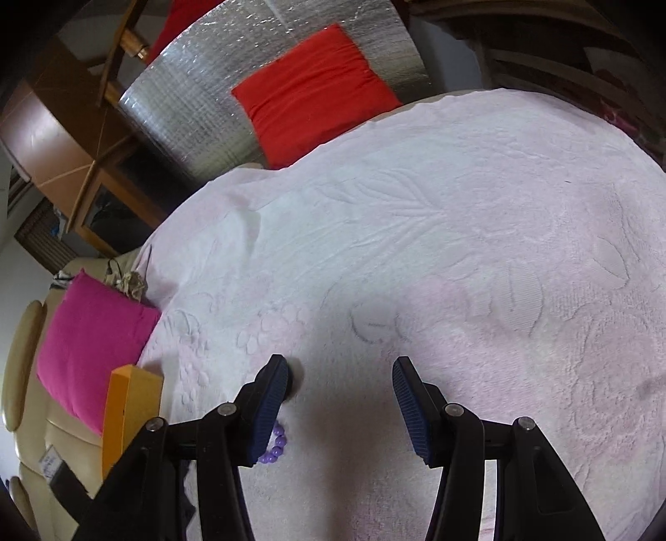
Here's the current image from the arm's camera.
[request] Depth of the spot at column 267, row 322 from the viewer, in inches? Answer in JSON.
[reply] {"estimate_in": 10.5}
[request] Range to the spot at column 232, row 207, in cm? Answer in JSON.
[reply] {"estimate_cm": 46.3}
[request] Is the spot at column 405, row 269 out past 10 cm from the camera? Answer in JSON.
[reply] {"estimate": true}
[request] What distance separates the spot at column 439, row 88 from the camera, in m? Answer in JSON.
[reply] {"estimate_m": 0.635}
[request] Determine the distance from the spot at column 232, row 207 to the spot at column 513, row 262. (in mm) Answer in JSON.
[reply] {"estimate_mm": 482}
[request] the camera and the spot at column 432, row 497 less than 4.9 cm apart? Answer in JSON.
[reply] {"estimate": false}
